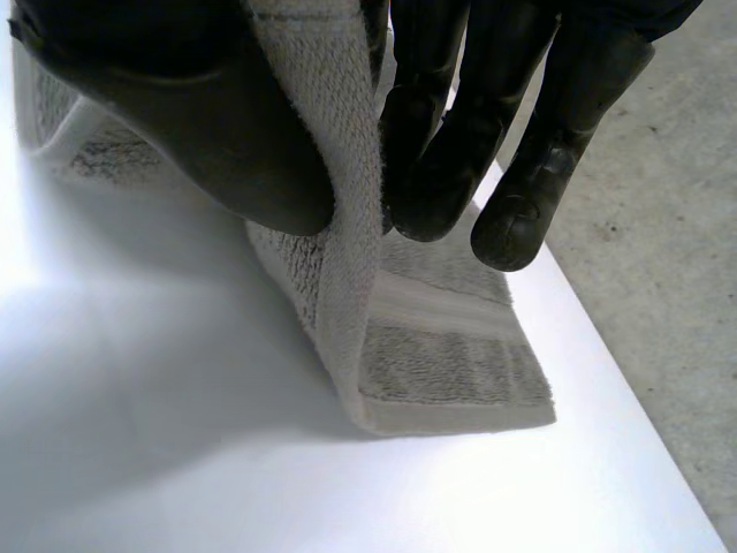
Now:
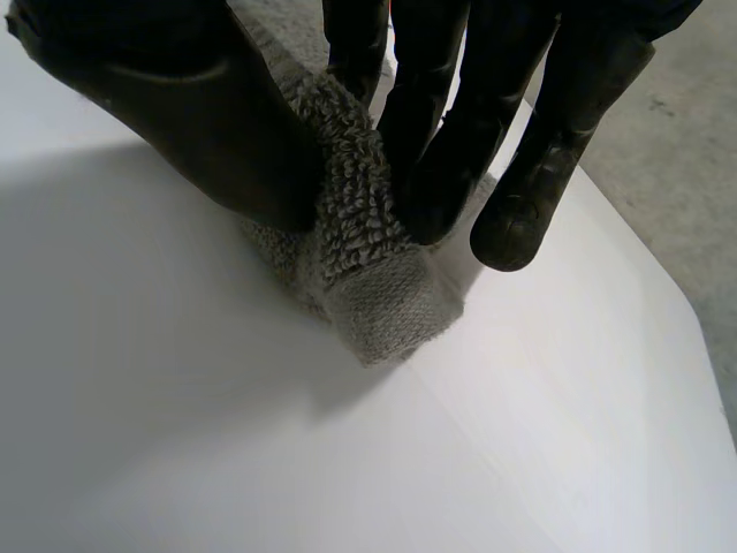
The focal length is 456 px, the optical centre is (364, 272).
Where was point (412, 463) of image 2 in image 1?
out of view
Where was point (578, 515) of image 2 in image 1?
out of view
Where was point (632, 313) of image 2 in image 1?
out of view
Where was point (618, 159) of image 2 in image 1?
[689, 416]
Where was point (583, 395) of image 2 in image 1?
out of view
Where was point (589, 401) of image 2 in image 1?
out of view
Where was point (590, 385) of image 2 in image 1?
out of view
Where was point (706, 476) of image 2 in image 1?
out of view
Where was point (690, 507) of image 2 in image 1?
out of view
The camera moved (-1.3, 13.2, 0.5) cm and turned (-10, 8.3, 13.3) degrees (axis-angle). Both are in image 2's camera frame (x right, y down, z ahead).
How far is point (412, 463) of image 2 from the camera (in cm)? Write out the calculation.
Match in image 1: out of view, so can't triangulate
Depth ≈ 12.0 cm
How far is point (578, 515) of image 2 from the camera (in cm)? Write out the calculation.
Match in image 1: out of view, so can't triangulate
Depth ≈ 15.9 cm
